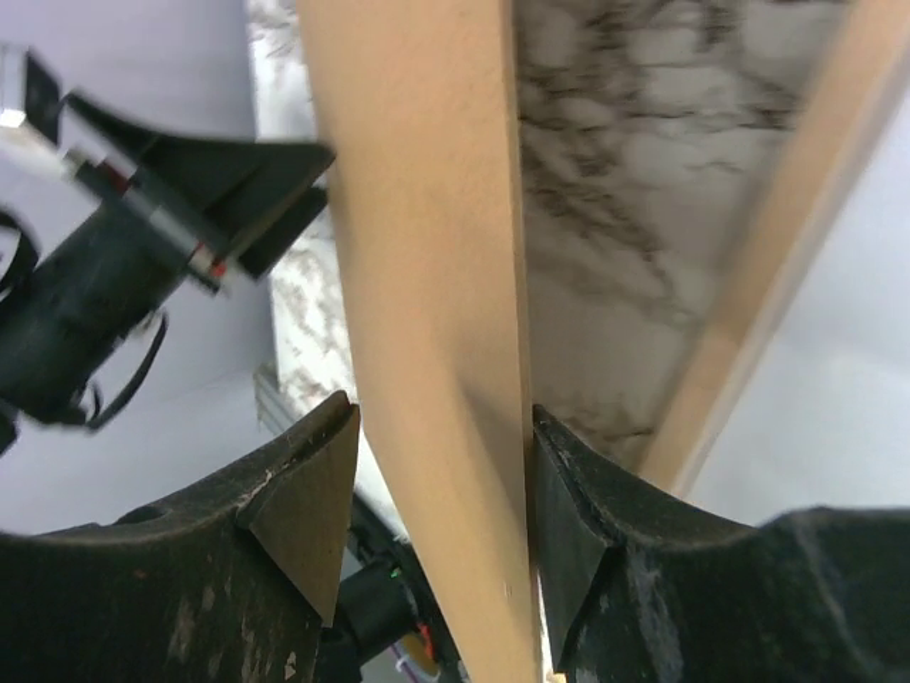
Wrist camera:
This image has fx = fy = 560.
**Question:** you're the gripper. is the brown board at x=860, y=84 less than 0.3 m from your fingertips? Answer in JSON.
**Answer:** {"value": true}

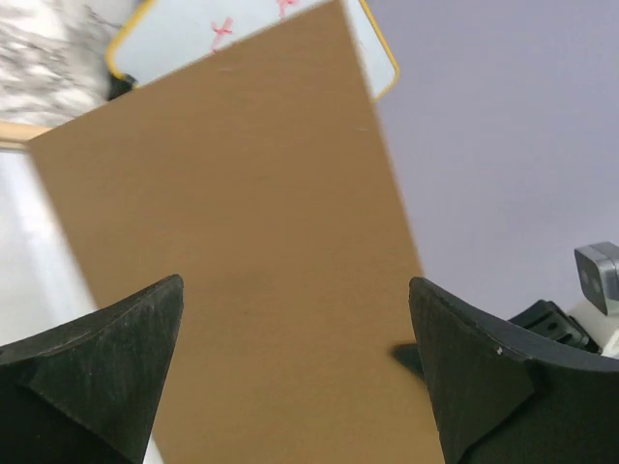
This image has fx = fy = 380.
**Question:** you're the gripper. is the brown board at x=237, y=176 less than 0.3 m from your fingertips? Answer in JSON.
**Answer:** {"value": true}

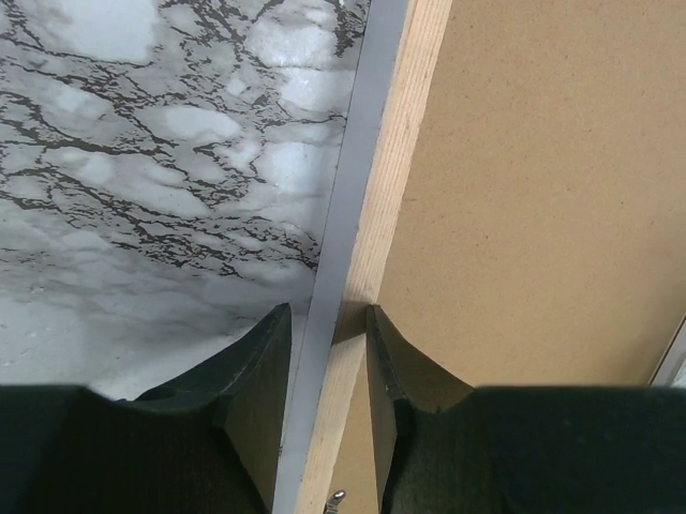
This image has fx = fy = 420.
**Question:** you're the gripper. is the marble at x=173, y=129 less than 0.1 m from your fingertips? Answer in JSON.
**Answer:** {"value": true}

